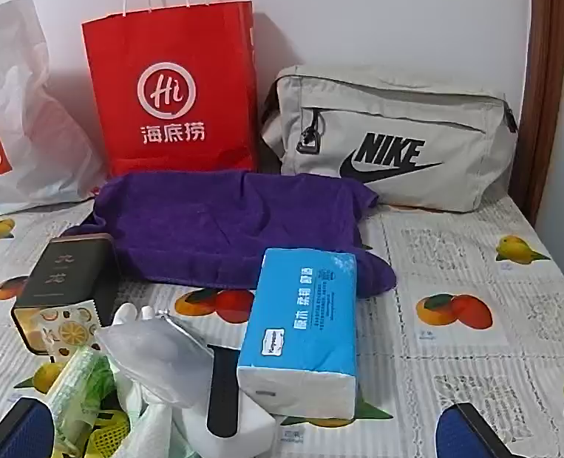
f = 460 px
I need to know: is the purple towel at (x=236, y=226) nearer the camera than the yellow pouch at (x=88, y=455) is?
no
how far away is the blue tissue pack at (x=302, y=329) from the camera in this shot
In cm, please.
The camera is 34.1 centimeters from the blue tissue pack at (x=302, y=329).
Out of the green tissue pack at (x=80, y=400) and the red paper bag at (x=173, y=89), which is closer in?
Pretty sure it's the green tissue pack.
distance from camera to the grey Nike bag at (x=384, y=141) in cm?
It's about 60.1 centimeters away.
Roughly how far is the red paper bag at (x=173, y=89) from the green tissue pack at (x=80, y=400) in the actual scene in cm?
Best guess: 45.9 centimeters.
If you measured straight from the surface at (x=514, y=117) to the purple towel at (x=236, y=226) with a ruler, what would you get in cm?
roughly 55.8 centimeters
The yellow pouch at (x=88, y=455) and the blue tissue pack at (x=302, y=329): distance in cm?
Roughly 18.6 centimeters in a straight line.
